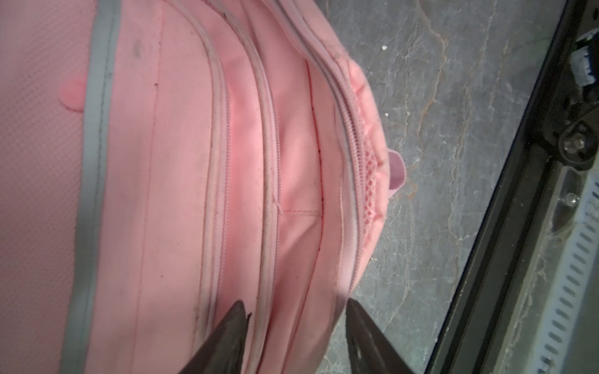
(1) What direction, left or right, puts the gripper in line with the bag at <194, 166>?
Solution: Left
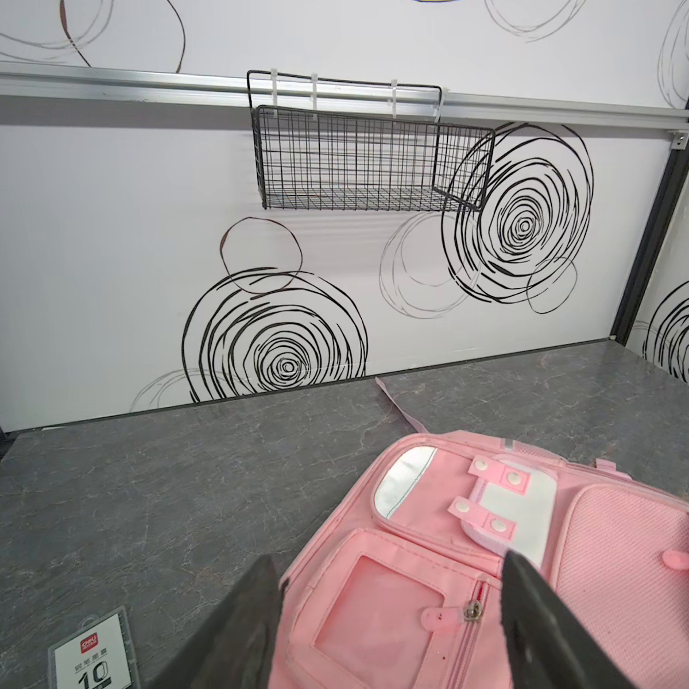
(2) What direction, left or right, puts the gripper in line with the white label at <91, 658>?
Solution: Left
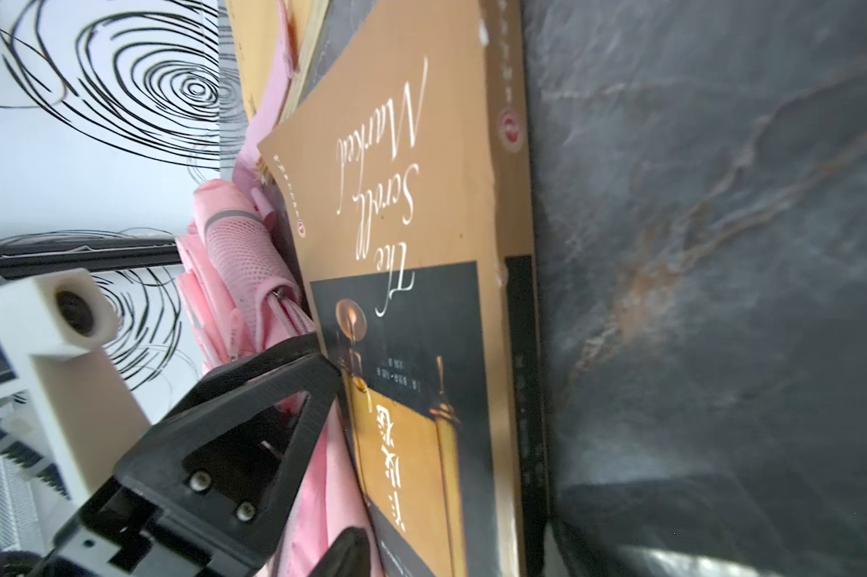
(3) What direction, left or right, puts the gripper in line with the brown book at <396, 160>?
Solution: Left
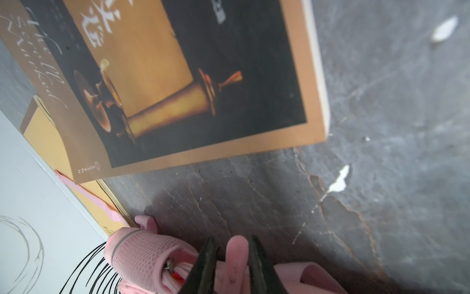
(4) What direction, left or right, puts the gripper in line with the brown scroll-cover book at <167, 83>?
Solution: Left
